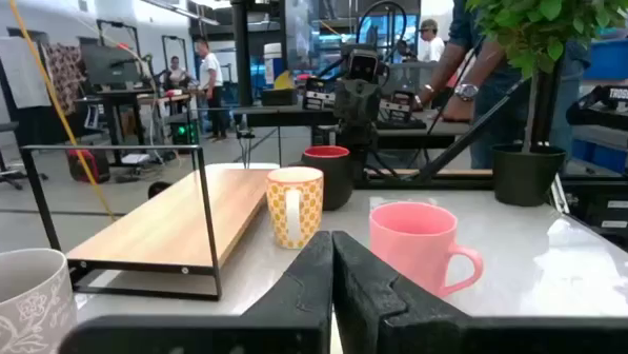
If a spotlight sweeping sideways lit the grey ceramic mug at [17, 299] first and then the red mug at [414, 246], which way was it moving, right or left?
right
In a per-half count of items, which half's total, left or right, does the red mug at [414, 246] add to?
right
